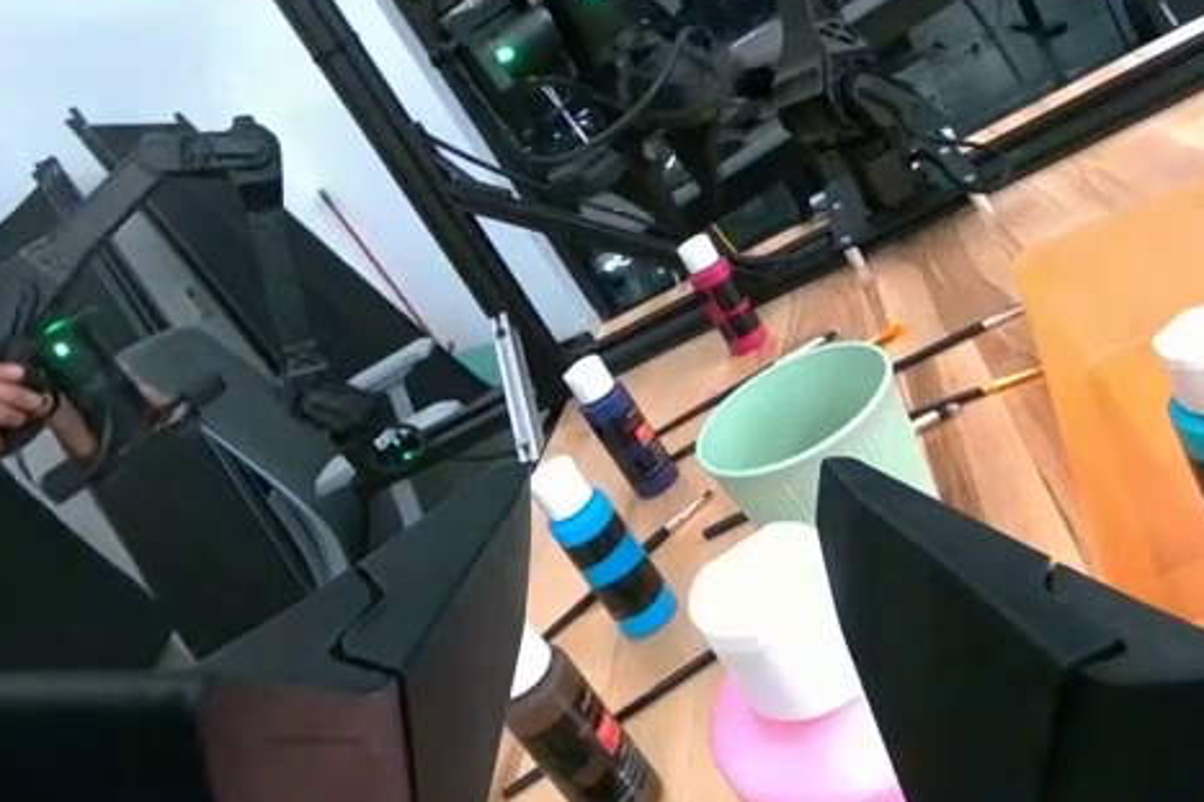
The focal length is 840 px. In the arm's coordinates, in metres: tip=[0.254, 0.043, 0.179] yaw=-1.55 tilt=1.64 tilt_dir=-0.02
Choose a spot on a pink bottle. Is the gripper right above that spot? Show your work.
Pink bottle: pixel (792, 653)
Where the gripper would land: below the picture
Offset right in the picture ≈ -0.004 m
Offset up in the picture ≈ 0.017 m
Picture right, in the arm's axes = (cos(yaw), sin(yaw)) = (cos(-1.55), sin(-1.55)) = (0.021, -1.000)
Picture up, in the arm's axes = (-sin(yaw), cos(yaw)) = (1.000, 0.021)
Move = offset right * picture right + offset up * picture up = -0.004 * (0.021, -1.000) + 0.017 * (1.000, 0.021) = (0.017, 0.004) m
Goal = tip + move = (0.254, 0.043) + (0.017, 0.004) = (0.271, 0.047) m
Distance to move = sqrt(0.017^2 + 0.004^2) = 0.017 m
Lined up (within 0.02 m)? 0.017 < 0.02, so yes
